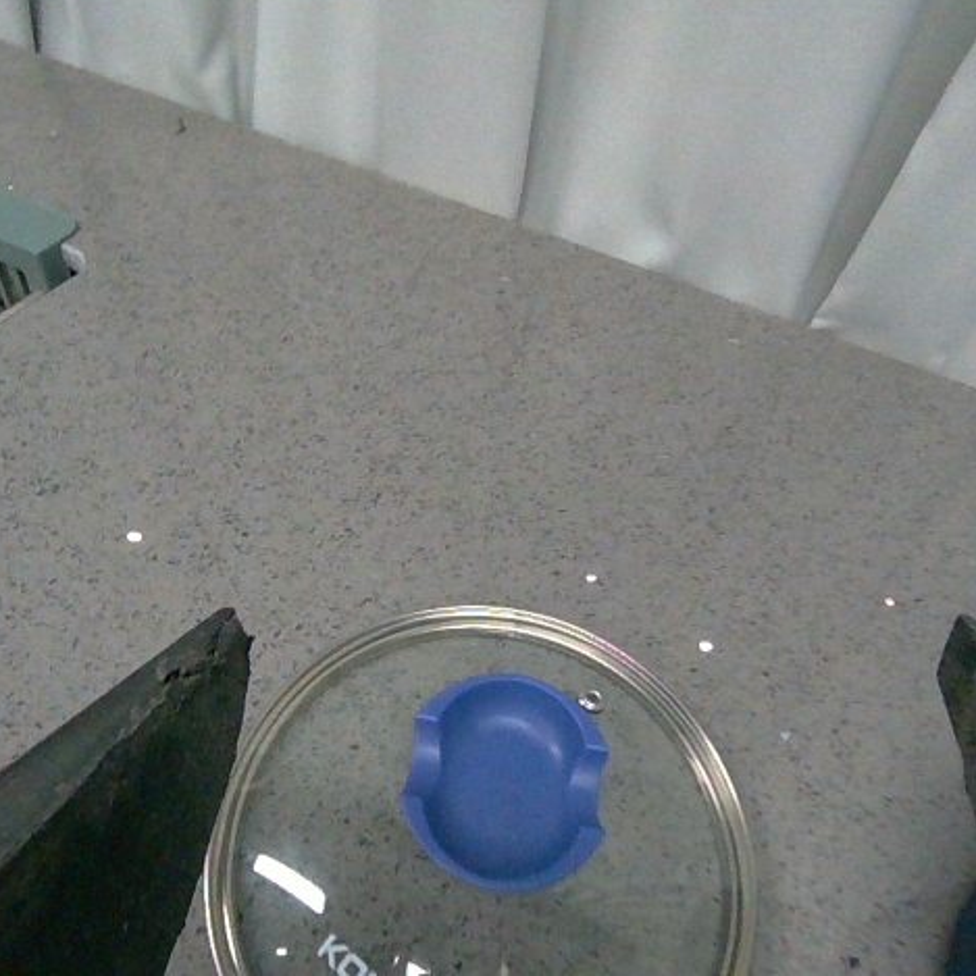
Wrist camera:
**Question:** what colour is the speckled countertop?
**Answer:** The countertop is grey.

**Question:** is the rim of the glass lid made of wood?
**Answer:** No, it's shiny metal.

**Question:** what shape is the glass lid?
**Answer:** The glass lid is round.

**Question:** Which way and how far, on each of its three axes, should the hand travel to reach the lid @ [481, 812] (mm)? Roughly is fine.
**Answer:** left 18, then down 116, then forward 68

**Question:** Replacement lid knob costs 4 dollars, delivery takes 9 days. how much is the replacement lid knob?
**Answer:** The replacement lid knob costs 4 dollars.

